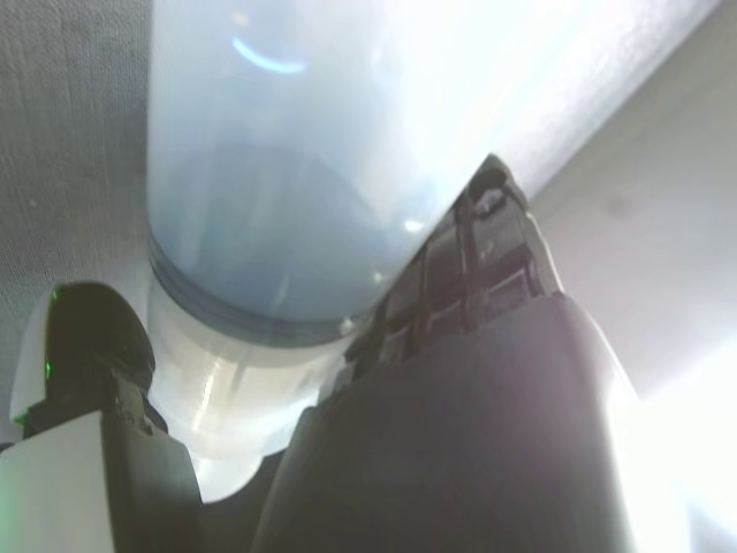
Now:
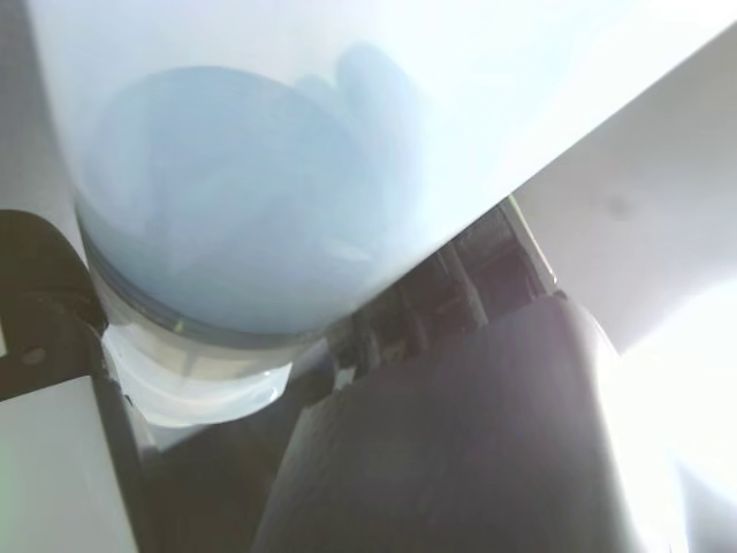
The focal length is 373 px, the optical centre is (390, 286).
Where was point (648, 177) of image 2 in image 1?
[674, 234]
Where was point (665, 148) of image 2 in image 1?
[689, 206]
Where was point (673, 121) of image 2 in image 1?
[696, 182]
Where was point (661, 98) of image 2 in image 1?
[684, 160]
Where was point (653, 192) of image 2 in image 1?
[679, 248]
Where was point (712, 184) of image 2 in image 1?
out of view
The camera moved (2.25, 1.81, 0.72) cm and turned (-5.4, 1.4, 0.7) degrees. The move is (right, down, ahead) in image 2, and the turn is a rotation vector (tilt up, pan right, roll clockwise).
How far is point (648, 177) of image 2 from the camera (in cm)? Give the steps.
In image 1: (674, 234)
Lens distortion: small
With the camera's turn undone = (674, 234) rotated by (5.4, -1.4, -0.7) degrees = (664, 195)
Shift in y = 195 − 177 = 18 px
Pixels from centre = 195 − 286 = -91 px
Depth = (focal length × move down − pixels from centre × move ahead) / shift = (373 × 1.81 − (-91) × 0.72) / 18 = (675.13 − (-65.52)) / 18 = 740.65 / 18 = 41.1 cm
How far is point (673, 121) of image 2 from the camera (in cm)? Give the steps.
In image 1: (696, 182)
Lens distortion: small
With the camera's turn undone = (696, 182) rotated by (5.4, -1.4, -0.7) degrees = (689, 142)
Shift in y = 142 − 121 = 21 px
Pixels from centre = 142 − 286 = -144 px
Depth = (focal length × move down − pixels from centre × move ahead) / shift = (373 × 1.81 − (-144) × 0.72) / 21 = (675.13 − (-103.68)) / 21 = 778.81 / 21 = 37.1 cm
